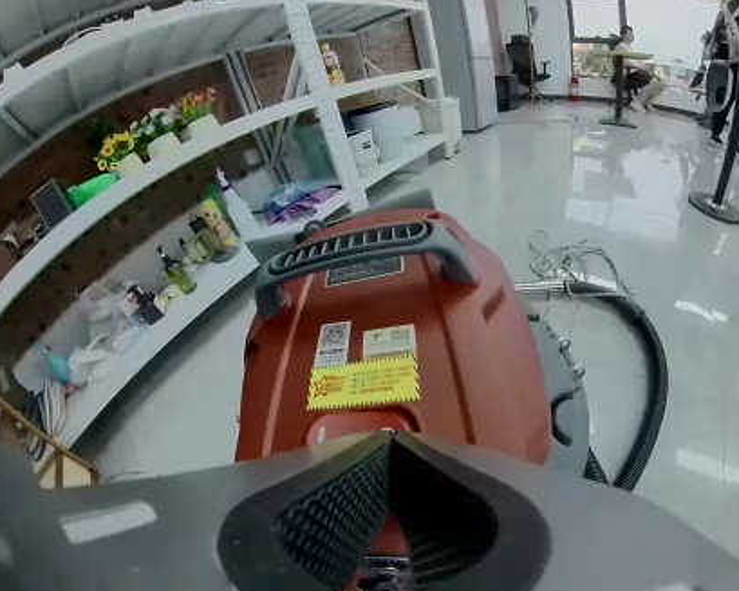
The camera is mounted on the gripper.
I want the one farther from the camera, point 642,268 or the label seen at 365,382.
point 642,268
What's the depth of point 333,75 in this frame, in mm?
1040 mm
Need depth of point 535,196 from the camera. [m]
1.067 m
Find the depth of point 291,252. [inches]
6.7 in
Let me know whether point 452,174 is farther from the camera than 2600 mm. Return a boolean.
false
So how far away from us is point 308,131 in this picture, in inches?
49.3 in
